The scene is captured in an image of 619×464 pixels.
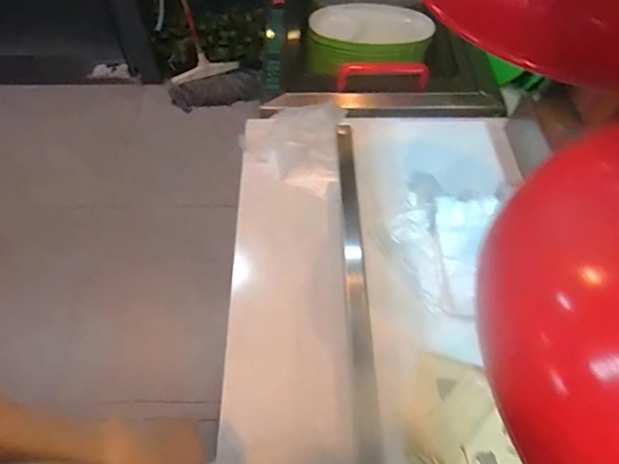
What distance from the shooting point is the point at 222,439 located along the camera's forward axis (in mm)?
654

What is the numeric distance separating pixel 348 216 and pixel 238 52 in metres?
1.61

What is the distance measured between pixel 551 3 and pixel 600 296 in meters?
0.22

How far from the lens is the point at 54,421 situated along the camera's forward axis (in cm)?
39.6

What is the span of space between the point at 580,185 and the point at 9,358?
2226mm

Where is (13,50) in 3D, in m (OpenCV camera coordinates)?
(-1.411, -0.865, 2.091)

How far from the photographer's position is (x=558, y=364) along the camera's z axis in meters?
0.23

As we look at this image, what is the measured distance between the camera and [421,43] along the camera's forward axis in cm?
123.4

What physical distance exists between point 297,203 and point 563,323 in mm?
687

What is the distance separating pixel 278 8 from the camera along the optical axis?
1249 millimetres

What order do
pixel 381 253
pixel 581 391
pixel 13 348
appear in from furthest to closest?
1. pixel 13 348
2. pixel 381 253
3. pixel 581 391

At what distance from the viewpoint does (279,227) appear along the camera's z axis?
0.88 m

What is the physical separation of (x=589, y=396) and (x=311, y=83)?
1041 millimetres

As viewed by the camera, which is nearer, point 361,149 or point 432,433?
point 432,433

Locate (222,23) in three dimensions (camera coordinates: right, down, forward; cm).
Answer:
(-40.0, -95.3, 200.9)

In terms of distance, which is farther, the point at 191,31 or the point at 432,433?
the point at 191,31

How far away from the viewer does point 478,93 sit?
3.555ft

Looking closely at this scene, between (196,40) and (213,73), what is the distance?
160 mm

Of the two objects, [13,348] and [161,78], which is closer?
[13,348]

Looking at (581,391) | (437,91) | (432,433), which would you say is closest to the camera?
(581,391)

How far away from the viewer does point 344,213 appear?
30.37 inches

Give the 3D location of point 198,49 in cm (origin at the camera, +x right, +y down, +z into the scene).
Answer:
(-52.0, -85.2, 205.3)

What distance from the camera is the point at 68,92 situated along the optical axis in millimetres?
2017
